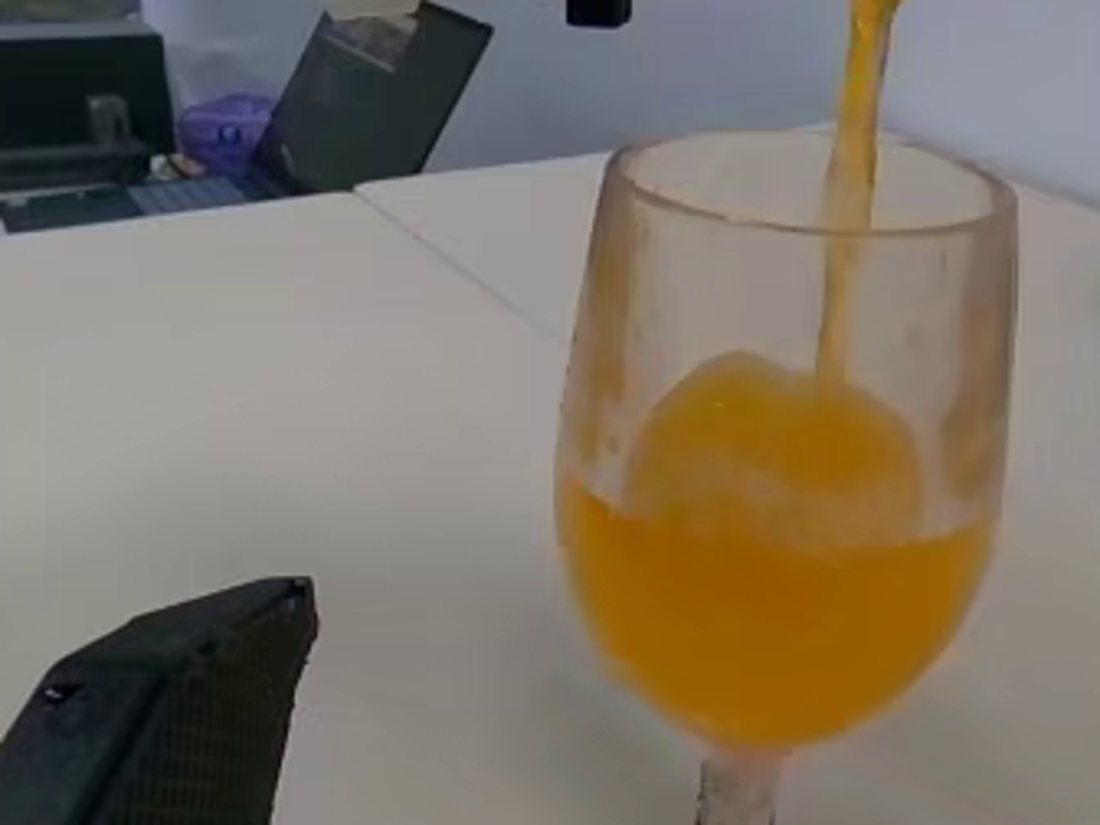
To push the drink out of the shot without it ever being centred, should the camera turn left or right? left
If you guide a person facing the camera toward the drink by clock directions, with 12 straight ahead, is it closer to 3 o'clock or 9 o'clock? 9 o'clock
